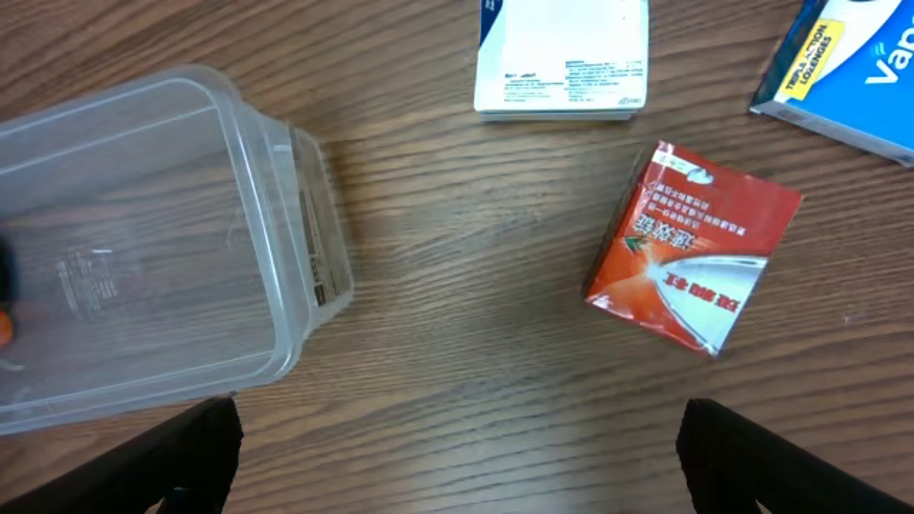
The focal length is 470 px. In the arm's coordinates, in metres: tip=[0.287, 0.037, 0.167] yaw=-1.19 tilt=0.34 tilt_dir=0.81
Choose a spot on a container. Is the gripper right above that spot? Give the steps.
Container: pixel (173, 234)
Going straight down, the gripper lands at: (498, 278)
Error right in the picture ≈ -0.214 m
Error up in the picture ≈ 0.021 m
Picture right, in the arm's axes = (cos(yaw), sin(yaw)) = (cos(-1.19), sin(-1.19)) = (0.372, -0.928)
Picture up, in the arm's axes = (-sin(yaw), cos(yaw)) = (0.928, 0.372)
Move = error right · picture right + error up · picture up = -0.214 · (0.372, -0.928) + 0.021 · (0.928, 0.372) = (-0.060, 0.206) m
Goal = tip + move = (0.287, 0.037) + (-0.060, 0.206) = (0.227, 0.243) m
Distance to move = √((-0.060)² + 0.206²) = 0.215 m
Lined up (within 0.02 m)? 0.215 ≥ 0.02, so no
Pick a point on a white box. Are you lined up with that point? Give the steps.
White box: pixel (563, 47)
Going straight down, the gripper lands at: (498, 278)
Error right in the picture ≈ 0.029 m
Error up in the picture ≈ 0.116 m
Picture right, in the arm's axes = (cos(yaw), sin(yaw)) = (cos(-1.19), sin(-1.19)) = (0.372, -0.928)
Picture up, in the arm's axes = (-sin(yaw), cos(yaw)) = (0.928, 0.372)
Move = error right · picture right + error up · picture up = 0.029 · (0.372, -0.928) + 0.116 · (0.928, 0.372) = (0.118, 0.016) m
Goal = tip + move = (0.287, 0.037) + (0.118, 0.016) = (0.405, 0.053) m
Distance to move = √(0.118² + 0.016²) = 0.119 m
Lined up (within 0.02 m)? 0.119 ≥ 0.02, so no
